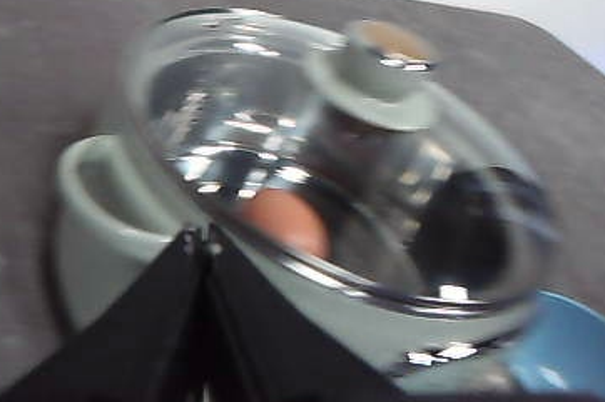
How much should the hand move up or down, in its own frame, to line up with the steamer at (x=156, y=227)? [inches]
3.6 in down
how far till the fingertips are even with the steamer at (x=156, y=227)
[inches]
6.4 in
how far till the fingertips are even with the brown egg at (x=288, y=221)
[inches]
9.6 in
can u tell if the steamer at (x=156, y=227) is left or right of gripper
left
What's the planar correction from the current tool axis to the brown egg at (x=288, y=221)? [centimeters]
4.7 cm right and 13.4 cm down
